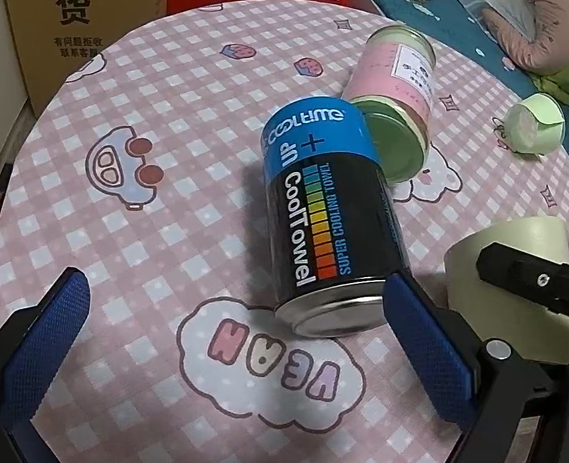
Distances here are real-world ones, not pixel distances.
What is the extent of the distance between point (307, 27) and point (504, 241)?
31.1 cm

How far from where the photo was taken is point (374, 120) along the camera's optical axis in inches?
8.33

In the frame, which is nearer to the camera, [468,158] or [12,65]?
[468,158]

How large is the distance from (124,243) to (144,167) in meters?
0.056

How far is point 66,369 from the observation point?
14.7 centimetres

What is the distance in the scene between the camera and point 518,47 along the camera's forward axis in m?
1.144

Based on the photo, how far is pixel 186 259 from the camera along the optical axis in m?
0.195

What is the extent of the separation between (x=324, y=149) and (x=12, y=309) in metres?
0.180

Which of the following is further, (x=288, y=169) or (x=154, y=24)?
(x=154, y=24)

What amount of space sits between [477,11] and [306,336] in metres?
1.777

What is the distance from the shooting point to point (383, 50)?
0.243 meters

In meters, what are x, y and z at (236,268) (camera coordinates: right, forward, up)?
(-0.026, 0.200, -0.020)

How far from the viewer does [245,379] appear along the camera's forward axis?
170 mm

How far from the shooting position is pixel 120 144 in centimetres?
22.4

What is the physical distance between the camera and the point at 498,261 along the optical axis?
154mm

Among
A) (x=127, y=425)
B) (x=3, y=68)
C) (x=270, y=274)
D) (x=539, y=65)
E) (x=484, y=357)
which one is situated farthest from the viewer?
(x=539, y=65)

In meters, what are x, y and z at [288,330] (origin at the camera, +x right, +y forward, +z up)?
(0.003, 0.189, -0.052)

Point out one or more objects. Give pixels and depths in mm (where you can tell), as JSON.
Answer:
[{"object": "pink can", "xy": [399, 91], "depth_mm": 210}, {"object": "bed", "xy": [562, 31]}]
